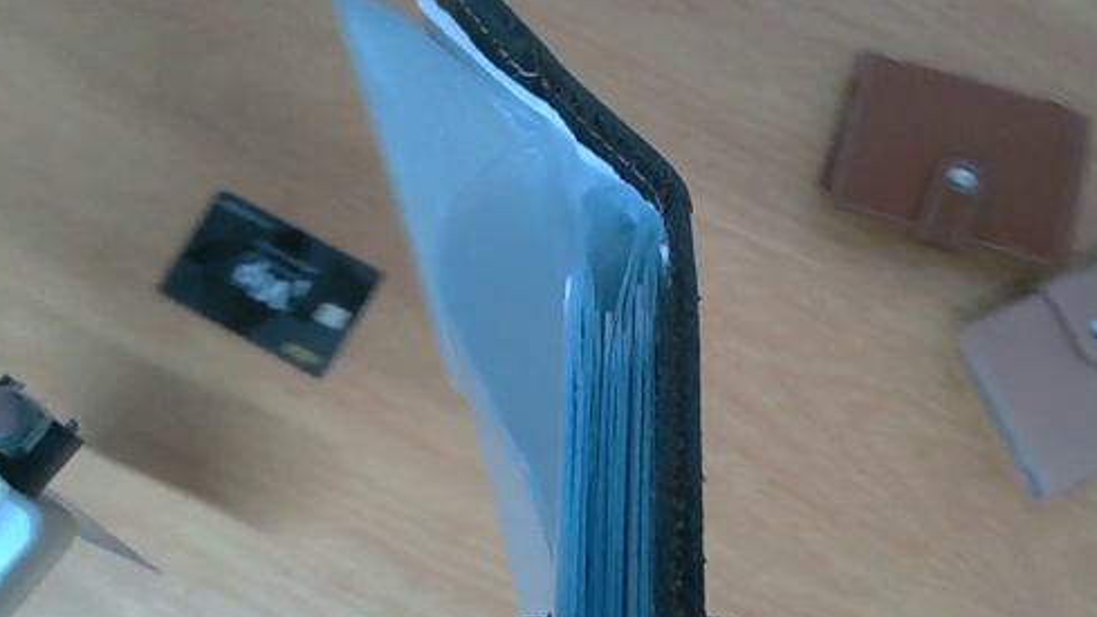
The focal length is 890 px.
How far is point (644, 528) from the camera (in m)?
0.07
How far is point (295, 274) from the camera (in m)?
0.38
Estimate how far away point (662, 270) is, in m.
0.08
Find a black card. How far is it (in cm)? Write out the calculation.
Location: (252, 272)
Edges: (192, 239), (351, 326)
Apparent span = sqrt((351 - 192)^2 + (326 - 239)^2) = 181 px
Physical span: about 8.2 cm
Distance from the camera = focal length * physical span / apparent span = 890 * 8.2 / 181 = 40.3 cm
